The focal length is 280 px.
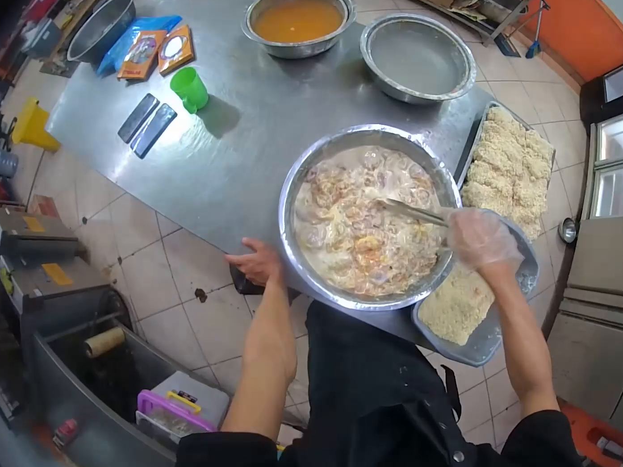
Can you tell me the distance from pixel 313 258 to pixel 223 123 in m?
0.452

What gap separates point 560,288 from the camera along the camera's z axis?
4.554 ft

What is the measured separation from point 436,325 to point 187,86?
0.865 m

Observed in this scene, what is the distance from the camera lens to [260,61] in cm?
71.2

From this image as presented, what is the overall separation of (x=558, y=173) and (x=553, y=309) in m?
1.175

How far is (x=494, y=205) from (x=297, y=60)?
688 millimetres

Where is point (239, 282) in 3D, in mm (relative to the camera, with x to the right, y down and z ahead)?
(-275, 176, 994)

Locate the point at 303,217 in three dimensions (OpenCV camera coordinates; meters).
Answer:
(-0.018, -0.033, 0.589)

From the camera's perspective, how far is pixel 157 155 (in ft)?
2.306

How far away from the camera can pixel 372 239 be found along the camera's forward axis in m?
0.572

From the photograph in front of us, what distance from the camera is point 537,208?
0.541 meters

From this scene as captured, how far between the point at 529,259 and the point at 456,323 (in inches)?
10.36

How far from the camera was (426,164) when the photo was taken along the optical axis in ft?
1.797

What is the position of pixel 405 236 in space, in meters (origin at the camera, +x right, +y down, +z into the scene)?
(0.201, 0.004, 0.568)

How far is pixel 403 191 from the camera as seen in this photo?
0.588m

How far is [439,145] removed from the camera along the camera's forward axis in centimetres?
66.7

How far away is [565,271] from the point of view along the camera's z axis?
1.378m

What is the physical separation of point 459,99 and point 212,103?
2.412 ft
